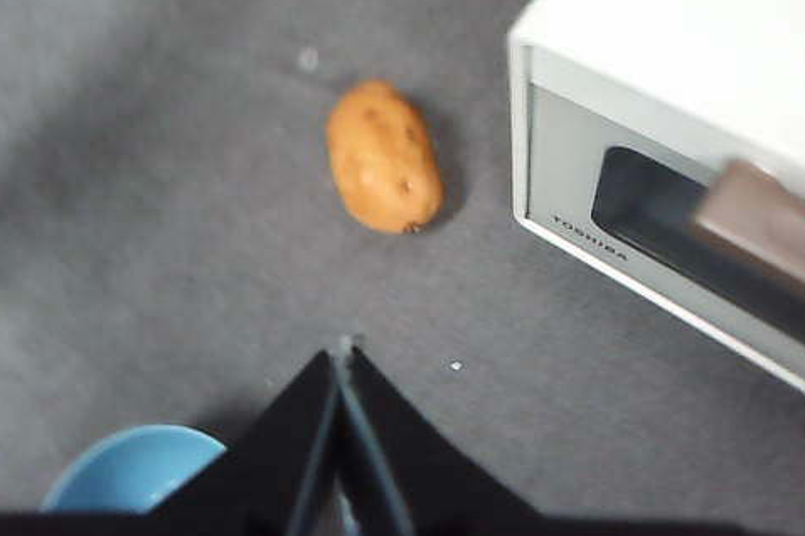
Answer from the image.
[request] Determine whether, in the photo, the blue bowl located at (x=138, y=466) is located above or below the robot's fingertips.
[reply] below
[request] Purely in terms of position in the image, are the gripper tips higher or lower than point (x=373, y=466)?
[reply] higher
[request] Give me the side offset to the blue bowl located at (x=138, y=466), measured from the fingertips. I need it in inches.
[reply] left: 4.2 in
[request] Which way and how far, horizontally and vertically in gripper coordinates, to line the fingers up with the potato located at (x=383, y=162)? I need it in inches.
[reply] right: 0.9 in and down: 1.9 in
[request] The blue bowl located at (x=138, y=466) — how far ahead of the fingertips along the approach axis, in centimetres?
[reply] around 21.2 cm
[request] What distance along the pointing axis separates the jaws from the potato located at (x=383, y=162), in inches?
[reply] around 11.3 in
